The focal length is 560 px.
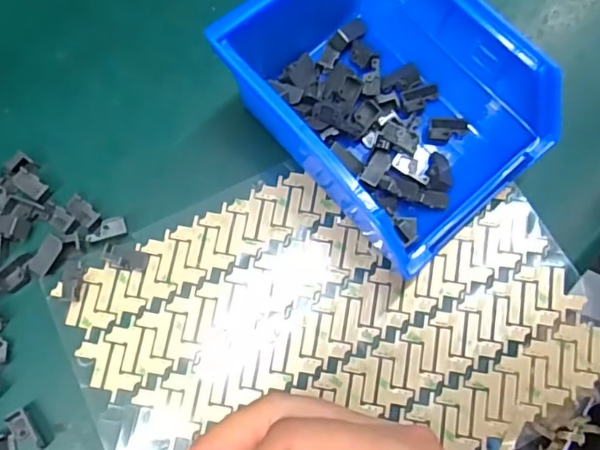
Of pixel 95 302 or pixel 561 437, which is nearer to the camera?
pixel 95 302

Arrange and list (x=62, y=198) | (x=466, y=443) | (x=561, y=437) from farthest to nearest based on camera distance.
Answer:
1. (x=561, y=437)
2. (x=62, y=198)
3. (x=466, y=443)

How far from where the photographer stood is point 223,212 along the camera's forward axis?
0.984 ft

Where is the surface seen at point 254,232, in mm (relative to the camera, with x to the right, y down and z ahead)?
(-25, 4, 298)

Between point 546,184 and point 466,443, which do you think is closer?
point 466,443

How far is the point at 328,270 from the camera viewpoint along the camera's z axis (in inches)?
11.60

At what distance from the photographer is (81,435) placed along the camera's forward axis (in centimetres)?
27.6

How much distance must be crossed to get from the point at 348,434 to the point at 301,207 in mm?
157

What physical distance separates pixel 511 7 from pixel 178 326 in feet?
0.882

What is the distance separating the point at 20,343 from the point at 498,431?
0.244 meters

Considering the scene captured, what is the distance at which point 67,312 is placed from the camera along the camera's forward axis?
0.946 ft

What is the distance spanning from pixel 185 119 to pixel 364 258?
4.97 inches

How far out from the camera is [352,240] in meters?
0.298

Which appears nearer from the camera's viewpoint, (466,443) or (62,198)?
(466,443)

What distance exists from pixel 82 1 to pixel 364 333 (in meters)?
0.252

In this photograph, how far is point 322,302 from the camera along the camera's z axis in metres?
0.291

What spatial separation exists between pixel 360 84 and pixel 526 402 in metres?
0.182

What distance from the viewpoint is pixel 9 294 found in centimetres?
29.1

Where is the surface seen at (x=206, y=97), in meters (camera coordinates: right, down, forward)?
(-0.053, -0.072, 0.313)

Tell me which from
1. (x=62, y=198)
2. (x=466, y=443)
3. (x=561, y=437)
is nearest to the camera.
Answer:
(x=466, y=443)

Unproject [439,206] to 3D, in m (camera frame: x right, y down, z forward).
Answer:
(0.071, -0.010, 0.286)

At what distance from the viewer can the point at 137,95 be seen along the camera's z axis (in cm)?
31.2

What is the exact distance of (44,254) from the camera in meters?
0.282
